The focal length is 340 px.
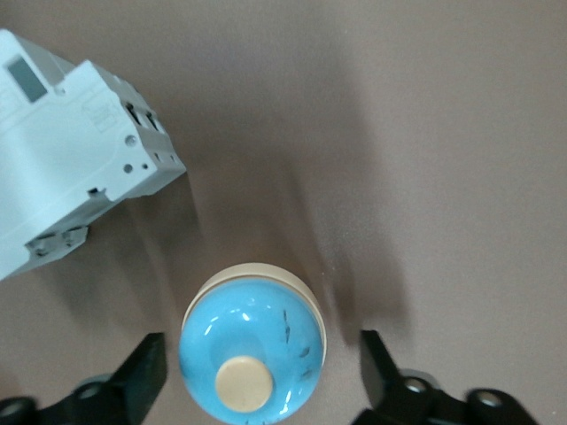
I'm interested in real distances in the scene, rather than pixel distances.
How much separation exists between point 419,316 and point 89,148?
15.1cm

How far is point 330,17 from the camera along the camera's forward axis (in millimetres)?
142

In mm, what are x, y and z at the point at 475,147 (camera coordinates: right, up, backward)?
(82, 29, -148)

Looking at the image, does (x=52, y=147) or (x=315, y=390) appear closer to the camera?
(x=52, y=147)

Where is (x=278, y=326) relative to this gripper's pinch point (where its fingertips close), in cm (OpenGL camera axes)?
(0.8, 1.9, 3.9)

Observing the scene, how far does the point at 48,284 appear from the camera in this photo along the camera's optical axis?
15.6 centimetres

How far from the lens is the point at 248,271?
0.484 ft

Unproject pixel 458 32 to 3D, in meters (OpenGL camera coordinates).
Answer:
(0.072, 0.076, -0.142)

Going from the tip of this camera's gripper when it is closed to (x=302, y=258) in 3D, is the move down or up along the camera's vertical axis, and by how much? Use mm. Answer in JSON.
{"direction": "up", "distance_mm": 39}

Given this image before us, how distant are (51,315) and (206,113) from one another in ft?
0.387

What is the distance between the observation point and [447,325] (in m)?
0.157

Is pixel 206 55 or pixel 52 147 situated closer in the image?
pixel 52 147

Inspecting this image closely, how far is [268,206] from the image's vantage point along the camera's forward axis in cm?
15.2

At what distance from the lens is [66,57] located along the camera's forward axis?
0.145m

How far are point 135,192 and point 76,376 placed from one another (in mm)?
102

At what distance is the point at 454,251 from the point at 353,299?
1.99 inches

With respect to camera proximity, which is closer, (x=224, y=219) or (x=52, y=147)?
(x=52, y=147)

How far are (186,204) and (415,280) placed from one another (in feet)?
0.355

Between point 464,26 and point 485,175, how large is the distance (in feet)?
0.209

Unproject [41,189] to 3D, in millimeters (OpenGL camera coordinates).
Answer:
(-84, 9, -116)

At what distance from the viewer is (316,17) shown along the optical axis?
14.2 centimetres

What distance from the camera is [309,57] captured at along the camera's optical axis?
0.472 ft

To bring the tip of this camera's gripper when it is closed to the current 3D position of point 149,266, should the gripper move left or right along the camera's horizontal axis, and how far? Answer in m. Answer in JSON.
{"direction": "left", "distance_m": 0.051}

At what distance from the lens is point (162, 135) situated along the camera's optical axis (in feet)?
0.463

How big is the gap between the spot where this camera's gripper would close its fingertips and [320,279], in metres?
0.041
